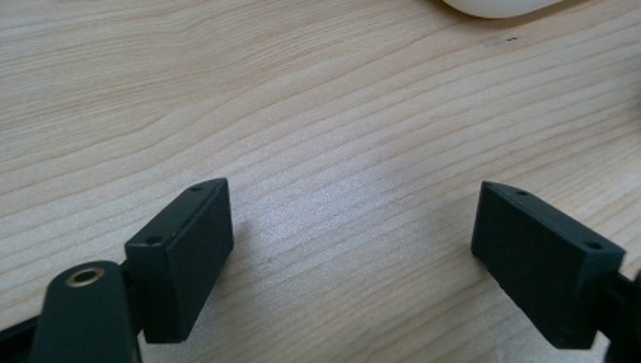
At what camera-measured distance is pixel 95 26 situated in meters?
0.153

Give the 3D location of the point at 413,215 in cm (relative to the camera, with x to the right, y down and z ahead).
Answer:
(3.1, 1.1, 10.8)

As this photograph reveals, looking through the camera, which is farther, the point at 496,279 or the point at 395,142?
the point at 395,142

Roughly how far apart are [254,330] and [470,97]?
0.117 metres

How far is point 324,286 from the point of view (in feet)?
0.321

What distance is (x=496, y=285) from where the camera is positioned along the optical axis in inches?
3.85

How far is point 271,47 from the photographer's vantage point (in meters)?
0.146

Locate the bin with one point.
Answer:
[499,6]

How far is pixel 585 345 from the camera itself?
0.217 ft

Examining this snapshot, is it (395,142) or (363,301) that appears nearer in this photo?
(363,301)

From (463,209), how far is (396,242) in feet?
0.086

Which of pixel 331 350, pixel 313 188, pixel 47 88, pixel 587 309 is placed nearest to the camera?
pixel 587 309

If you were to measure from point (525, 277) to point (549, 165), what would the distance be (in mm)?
63

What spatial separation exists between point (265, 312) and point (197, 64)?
4.20 inches

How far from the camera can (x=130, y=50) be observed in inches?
5.72

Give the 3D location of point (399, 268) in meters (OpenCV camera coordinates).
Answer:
(0.024, 0.026, 0.100)

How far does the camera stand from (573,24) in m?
0.155

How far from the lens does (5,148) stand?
12.0 centimetres
